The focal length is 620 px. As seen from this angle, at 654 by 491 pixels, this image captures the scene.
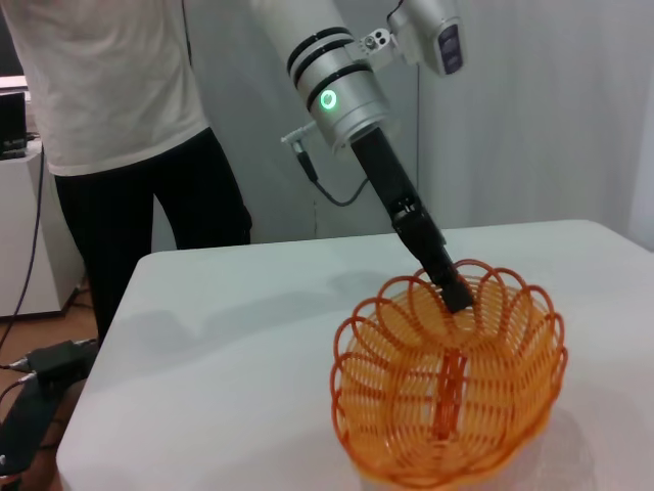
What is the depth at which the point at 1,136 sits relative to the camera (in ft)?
6.66

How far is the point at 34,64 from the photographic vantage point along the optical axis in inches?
39.80

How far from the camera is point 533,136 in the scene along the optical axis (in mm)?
1245

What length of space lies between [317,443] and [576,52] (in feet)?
2.98

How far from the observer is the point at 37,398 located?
1.63 metres

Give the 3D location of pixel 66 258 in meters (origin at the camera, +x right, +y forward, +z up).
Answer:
(-0.956, 2.233, -0.039)

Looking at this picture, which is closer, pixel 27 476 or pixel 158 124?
pixel 158 124

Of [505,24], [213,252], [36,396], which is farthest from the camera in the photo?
[36,396]

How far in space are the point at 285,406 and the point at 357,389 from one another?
0.246ft

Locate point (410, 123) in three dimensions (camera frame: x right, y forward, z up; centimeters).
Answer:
(23.8, 193.5, 38.8)

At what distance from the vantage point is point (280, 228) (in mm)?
2036

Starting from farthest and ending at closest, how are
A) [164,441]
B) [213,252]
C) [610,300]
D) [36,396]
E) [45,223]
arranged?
1. [45,223]
2. [36,396]
3. [213,252]
4. [610,300]
5. [164,441]

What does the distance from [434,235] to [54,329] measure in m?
1.95

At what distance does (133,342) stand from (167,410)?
115mm

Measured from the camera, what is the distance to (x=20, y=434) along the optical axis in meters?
1.49

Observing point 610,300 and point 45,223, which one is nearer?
point 610,300

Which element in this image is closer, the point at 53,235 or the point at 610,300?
the point at 610,300

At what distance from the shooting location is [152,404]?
46.6 centimetres

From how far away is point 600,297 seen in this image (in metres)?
0.63

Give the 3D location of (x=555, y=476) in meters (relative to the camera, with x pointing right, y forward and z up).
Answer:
(0.139, 0.392, -0.144)

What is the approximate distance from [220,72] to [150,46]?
0.76 metres

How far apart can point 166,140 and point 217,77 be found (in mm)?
715

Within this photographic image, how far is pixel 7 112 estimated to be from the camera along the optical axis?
2029 mm
